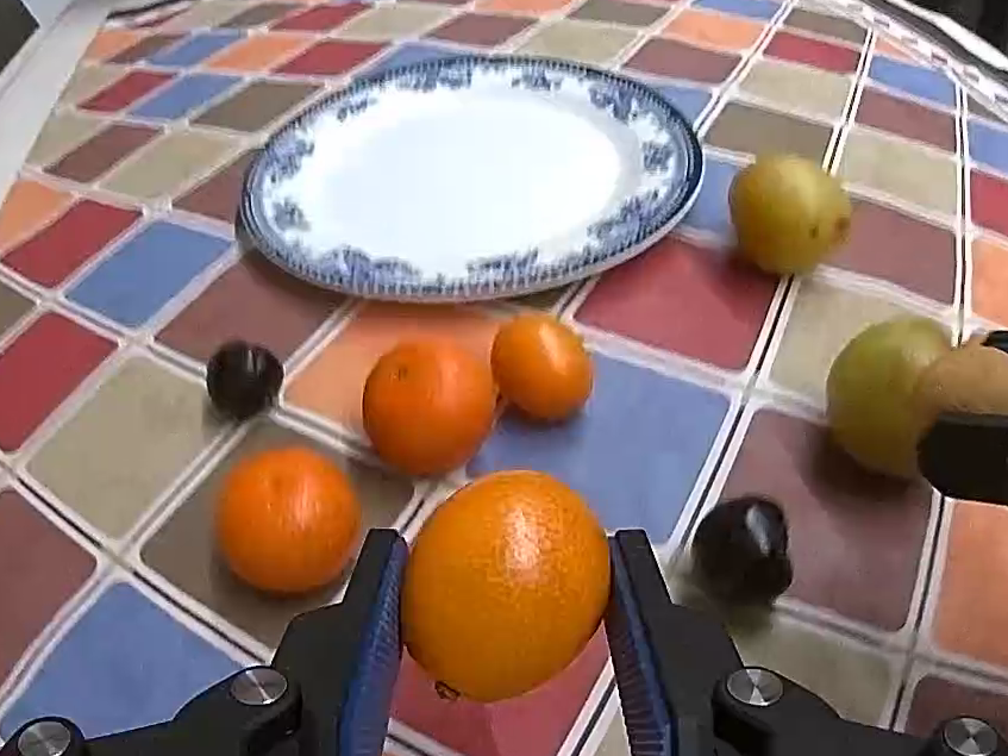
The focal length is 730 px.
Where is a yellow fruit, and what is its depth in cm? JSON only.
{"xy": [787, 208], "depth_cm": 25.2}
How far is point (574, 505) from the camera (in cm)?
11.7
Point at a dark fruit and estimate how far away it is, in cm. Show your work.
Position in the image: (245, 375)
Opposite edges: (233, 418), (252, 344)
Span in pixels = sqrt((252 - 233)^2 + (418 - 344)^2) = 76 px
Real span ≈ 2.6 cm
Depth = focal length * real span / span in pixels = 730 * 2.6 / 76 = 25.0 cm
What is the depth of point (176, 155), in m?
0.389
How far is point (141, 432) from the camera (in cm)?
24.3
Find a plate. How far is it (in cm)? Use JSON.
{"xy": [456, 176], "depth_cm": 33.9}
